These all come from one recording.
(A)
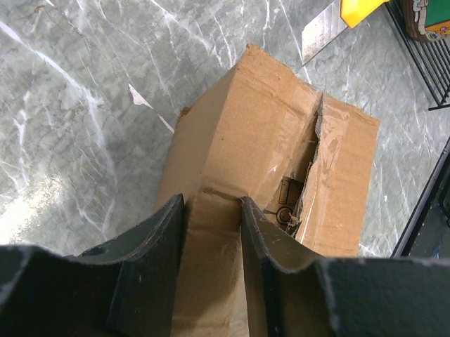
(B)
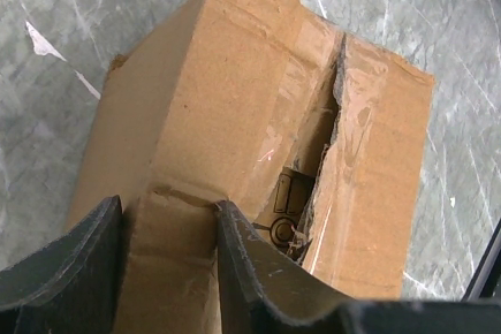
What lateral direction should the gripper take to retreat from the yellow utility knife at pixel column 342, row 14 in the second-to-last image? Left
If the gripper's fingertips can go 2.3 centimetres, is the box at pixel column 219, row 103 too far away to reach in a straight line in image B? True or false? True
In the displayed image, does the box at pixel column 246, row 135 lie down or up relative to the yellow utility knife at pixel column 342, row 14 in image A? Down
